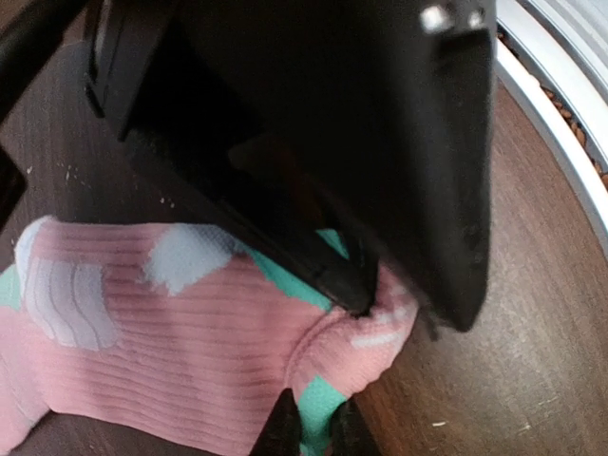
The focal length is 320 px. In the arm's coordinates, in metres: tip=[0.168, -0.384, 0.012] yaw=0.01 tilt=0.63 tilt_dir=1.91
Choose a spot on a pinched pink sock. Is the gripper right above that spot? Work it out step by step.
Pinched pink sock: at (153, 328)
Where the gripper would land: (315, 403)
Gap right in the image ≈ -0.064 m
Gap up in the image ≈ 0.020 m
Image right, in the arm's axes = (cos(yaw), sin(yaw)) = (cos(0.01), sin(0.01)) = (1.000, 0.010)
Image up, in the arm's axes = (-sin(yaw), cos(yaw)) = (-0.010, 1.000)
Move = gap right × image right + gap up × image up = -0.064 × (1.000, 0.010) + 0.020 × (-0.010, 1.000) = (-0.064, 0.019) m
Goal = tip + move = (0.168, -0.384) + (-0.064, 0.019) = (0.104, -0.365) m
Distance to move = √((-0.064)² + 0.019²) = 0.067 m
Lined up (within 0.02 m)? 0.067 ≥ 0.02, so no
